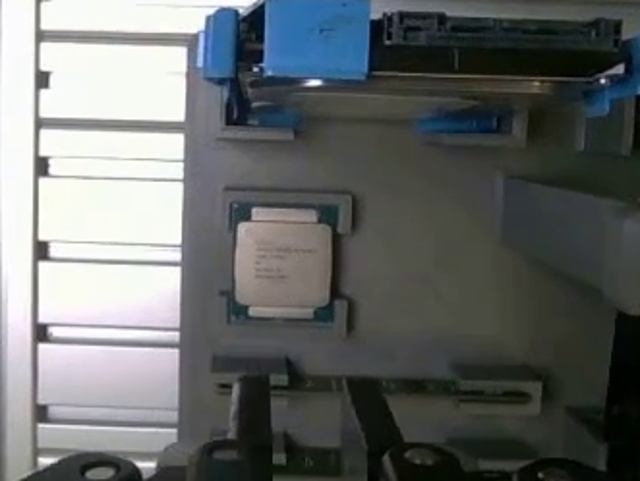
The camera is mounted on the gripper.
1. Give the 3D distance separating pixel (60,304) and pixel (165,279). [millimetres]
about 51mm
2. Estimate how far from the lens pixel (115,207) is. [millimetres]
about 349mm
3. Are the camera and pixel (414,130) more than 180mm apart? Reply YES or NO.
YES
4. Estimate the distance between the camera and pixel (165,279). [millimetres]
about 355mm
